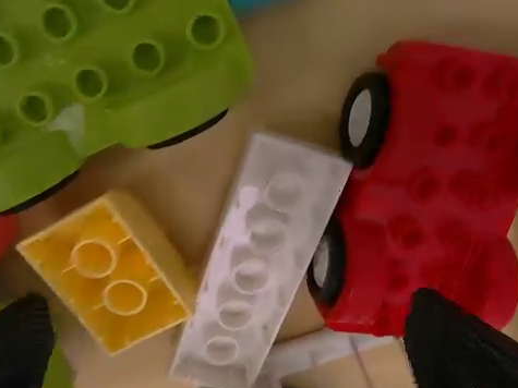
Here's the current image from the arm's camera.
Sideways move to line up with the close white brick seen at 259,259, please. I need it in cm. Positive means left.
-1.0
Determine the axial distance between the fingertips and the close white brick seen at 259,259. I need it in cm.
4.2
